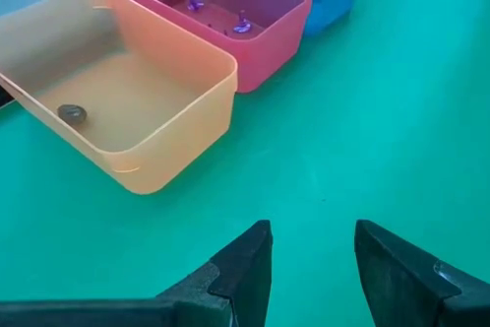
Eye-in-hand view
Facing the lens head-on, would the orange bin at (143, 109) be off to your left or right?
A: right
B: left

A

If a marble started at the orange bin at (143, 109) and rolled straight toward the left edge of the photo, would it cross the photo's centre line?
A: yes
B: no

B

